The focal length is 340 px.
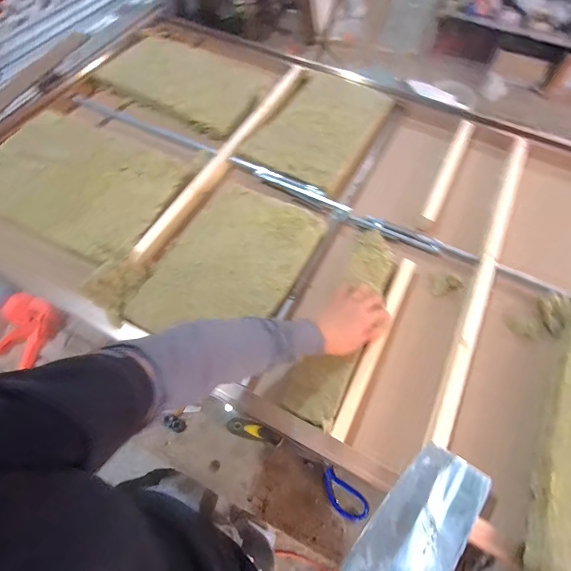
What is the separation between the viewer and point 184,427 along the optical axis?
681 mm

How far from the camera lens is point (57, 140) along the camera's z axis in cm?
82.0

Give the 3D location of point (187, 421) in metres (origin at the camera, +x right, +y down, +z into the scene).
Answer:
(-0.199, 0.276, 0.692)

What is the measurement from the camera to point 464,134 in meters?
0.907

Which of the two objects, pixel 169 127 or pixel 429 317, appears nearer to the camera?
pixel 429 317

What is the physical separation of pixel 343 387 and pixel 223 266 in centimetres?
33.4

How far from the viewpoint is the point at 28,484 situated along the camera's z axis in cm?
21.3

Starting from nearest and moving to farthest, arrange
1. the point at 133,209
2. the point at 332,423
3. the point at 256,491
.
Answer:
1. the point at 332,423
2. the point at 256,491
3. the point at 133,209

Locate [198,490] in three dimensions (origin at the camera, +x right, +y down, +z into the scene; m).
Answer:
(-0.174, 0.410, 0.684)

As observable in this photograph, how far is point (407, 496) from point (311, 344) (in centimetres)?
23.8

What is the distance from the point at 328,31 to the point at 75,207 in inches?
93.84

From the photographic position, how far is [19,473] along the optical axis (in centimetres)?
20.9

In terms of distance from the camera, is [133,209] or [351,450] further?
[133,209]

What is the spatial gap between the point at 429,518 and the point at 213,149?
886 millimetres

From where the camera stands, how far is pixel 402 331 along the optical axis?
701mm

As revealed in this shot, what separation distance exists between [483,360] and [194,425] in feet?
1.944

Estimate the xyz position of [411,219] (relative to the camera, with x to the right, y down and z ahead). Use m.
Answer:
(0.291, -0.153, 0.791)

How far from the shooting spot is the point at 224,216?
0.764m

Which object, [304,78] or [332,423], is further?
[304,78]

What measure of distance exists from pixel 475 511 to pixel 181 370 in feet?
1.281

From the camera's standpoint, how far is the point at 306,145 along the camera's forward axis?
870mm

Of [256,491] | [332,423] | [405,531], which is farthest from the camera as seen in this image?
[256,491]

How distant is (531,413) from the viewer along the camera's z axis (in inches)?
23.81
